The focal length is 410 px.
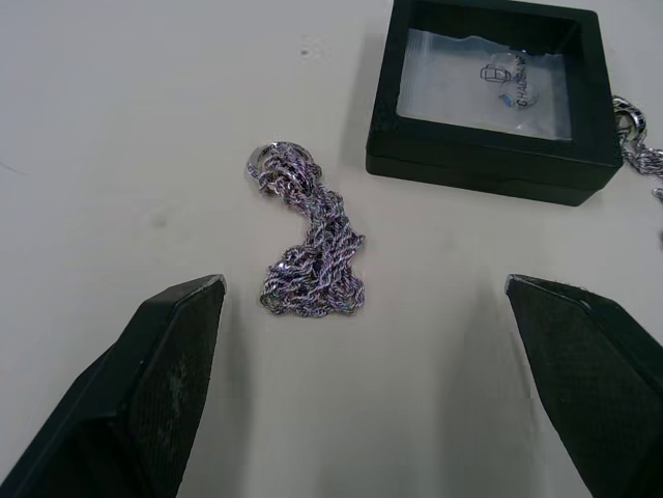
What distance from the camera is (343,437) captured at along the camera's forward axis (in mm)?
93

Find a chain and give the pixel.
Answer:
[311,254]

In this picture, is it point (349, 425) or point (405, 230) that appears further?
point (405, 230)

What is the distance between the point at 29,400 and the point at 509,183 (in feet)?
0.453

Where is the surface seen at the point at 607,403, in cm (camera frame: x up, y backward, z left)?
(-2.6, -6.6, -4.6)

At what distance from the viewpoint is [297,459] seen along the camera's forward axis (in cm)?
9.1

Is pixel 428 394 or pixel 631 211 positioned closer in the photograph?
pixel 428 394

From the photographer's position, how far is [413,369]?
0.326ft

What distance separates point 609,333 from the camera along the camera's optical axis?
0.214 ft

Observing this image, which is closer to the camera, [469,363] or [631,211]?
[469,363]

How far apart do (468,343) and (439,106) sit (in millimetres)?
74

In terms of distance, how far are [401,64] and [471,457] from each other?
0.109 metres

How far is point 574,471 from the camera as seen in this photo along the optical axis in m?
0.089

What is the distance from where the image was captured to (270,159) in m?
0.124

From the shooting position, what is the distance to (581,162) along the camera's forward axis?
10.8 centimetres

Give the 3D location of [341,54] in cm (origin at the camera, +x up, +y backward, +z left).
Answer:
(7.2, -15.1, -0.4)

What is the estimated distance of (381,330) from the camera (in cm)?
10.4

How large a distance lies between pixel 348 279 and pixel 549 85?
9.3 cm
